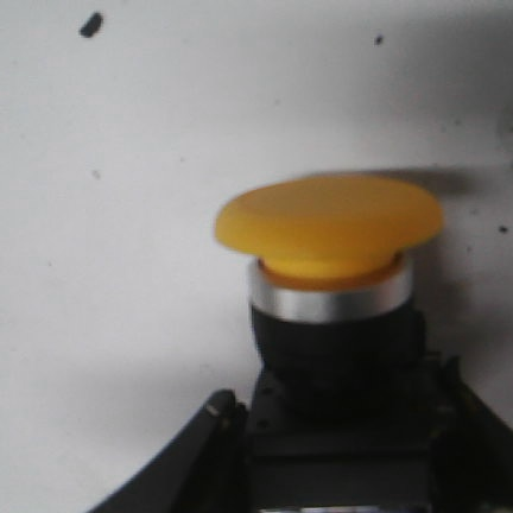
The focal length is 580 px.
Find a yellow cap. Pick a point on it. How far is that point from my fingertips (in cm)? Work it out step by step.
Where the fingertips would meet: at (344, 431), depth: about 11.7 cm
Yellow cap: at (321, 228), depth: about 9.0 cm
Forward = object depth - fingertip depth = 9.0 - 11.7 = -2.7 cm
Right of the fingertips: about -0.4 cm
Down from the fingertips: about -3.9 cm
Total distance = sqrt(forward^2 + right^2 + down^2) = sqrt((-2.7)^2 + (-0.4)^2 + (-3.9)^2) = 4.8 cm
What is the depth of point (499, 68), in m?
0.112
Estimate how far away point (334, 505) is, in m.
0.106
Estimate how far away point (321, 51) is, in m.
0.117
